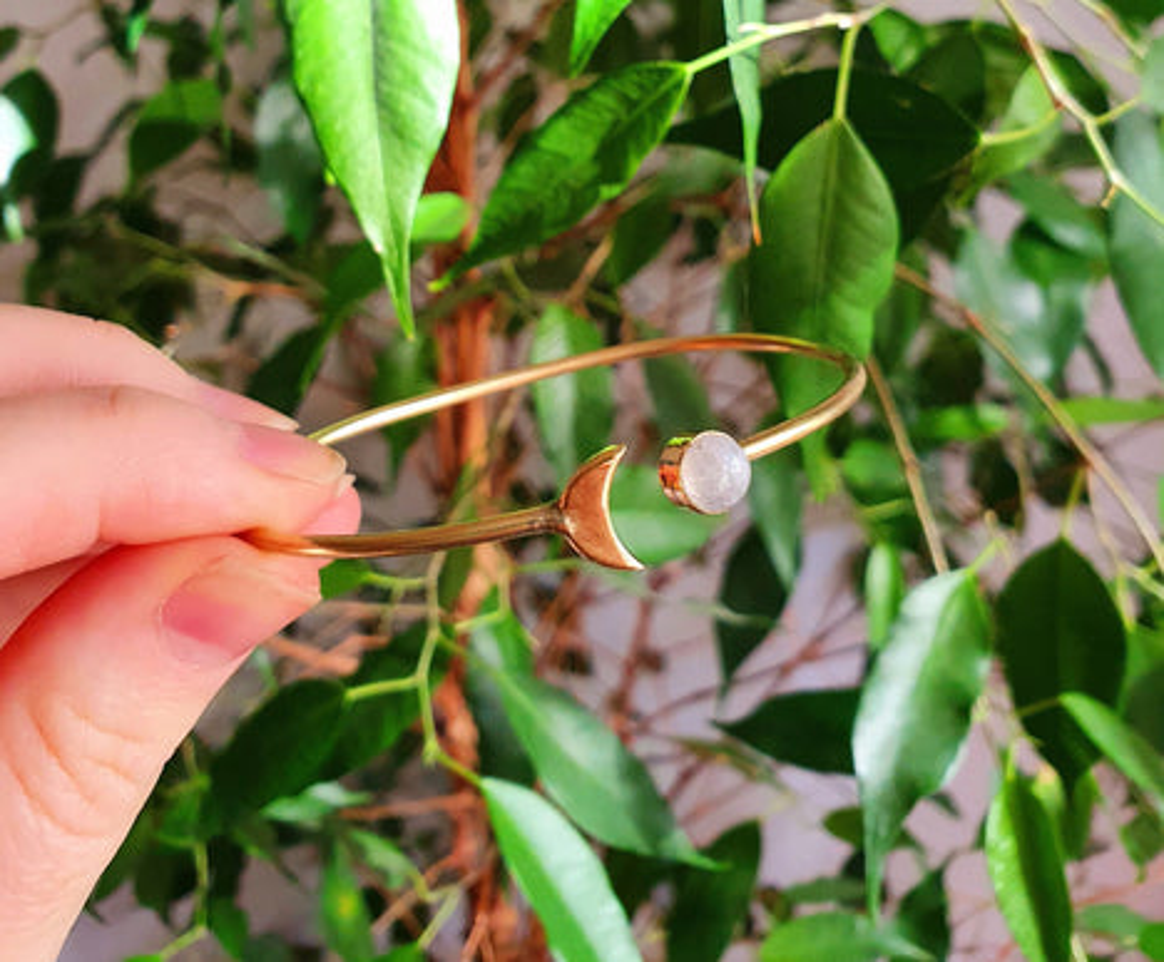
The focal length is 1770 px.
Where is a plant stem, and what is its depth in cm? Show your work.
Pixel: (909, 468)
Opposite edges: (871, 359), (943, 572)
Apparent size = √((943 - 871)² + (572 - 359)²) = 225 px
Physical size ≈ 3.3 cm
Depth = focal length × physical size / apparent size = 1770 × 3.3 / 225 = 26.0 cm
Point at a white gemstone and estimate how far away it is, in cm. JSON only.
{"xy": [715, 473], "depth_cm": 20.3}
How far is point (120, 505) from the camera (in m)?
0.193
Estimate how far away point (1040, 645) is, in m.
0.255
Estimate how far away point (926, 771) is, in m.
0.228
